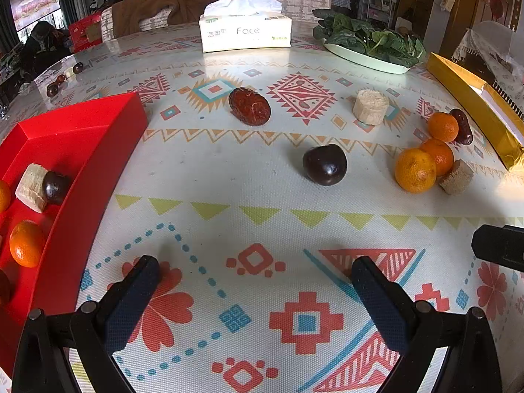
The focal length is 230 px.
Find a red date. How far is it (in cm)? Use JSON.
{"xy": [249, 106], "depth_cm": 16.8}
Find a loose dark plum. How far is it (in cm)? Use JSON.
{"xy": [324, 164], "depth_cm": 13.2}
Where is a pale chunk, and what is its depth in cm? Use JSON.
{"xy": [370, 106], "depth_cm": 17.6}
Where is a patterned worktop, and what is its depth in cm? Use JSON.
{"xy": [257, 209], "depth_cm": 13.8}
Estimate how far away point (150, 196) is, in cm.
14.2
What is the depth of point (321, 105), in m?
0.207
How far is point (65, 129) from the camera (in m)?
0.187
